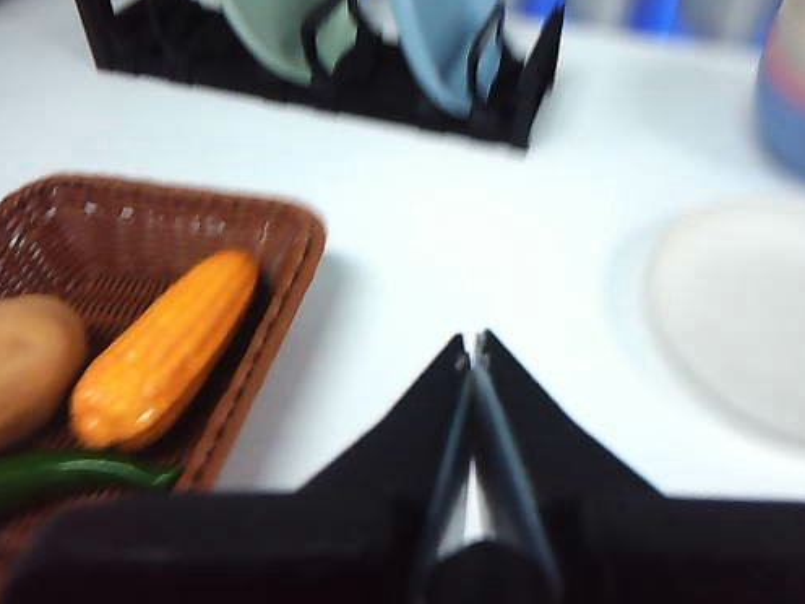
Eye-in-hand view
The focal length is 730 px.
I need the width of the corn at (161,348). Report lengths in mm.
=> 46
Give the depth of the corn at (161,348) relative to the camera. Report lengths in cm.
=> 36.0
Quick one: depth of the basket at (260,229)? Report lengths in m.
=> 0.444
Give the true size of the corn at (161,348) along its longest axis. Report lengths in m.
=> 0.133
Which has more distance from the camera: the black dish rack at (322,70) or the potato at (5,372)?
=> black dish rack
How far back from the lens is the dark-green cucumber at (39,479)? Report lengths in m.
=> 0.331
